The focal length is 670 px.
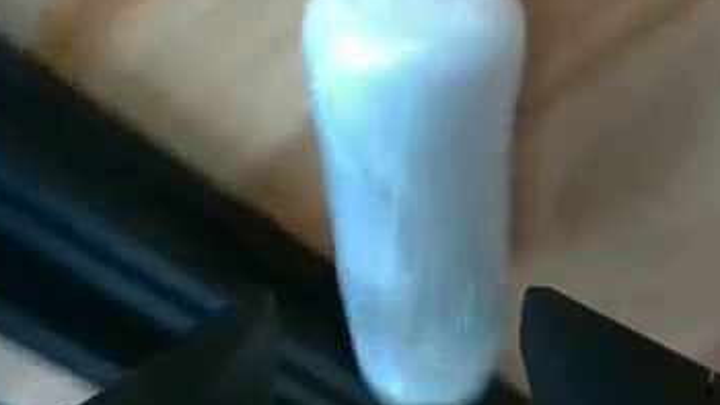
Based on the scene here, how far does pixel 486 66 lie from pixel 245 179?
0.206ft

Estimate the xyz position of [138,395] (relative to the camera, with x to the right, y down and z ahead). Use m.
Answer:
(-0.023, 0.020, 0.067)

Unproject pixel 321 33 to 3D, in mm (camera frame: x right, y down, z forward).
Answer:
(-5, -24, 94)

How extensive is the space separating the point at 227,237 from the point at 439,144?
0.187ft

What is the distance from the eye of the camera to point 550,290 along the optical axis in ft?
0.340

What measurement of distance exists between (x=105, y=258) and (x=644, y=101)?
0.333 feet

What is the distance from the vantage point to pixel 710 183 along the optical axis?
10.9 cm

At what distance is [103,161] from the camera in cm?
12.8

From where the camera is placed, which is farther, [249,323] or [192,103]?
[192,103]

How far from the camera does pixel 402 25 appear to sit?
89 mm

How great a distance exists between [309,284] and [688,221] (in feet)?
0.242

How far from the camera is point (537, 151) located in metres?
0.114

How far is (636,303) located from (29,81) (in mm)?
126

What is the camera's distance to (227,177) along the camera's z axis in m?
0.138

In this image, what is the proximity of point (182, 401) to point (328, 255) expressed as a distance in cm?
8.2

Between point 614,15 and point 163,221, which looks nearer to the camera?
point 614,15

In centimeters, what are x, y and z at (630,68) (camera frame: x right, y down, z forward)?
(4.0, -2.0, 9.9)

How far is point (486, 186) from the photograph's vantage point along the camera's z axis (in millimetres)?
108

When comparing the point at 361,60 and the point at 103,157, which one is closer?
the point at 361,60

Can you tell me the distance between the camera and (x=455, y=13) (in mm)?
89

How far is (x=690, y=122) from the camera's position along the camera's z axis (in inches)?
4.03
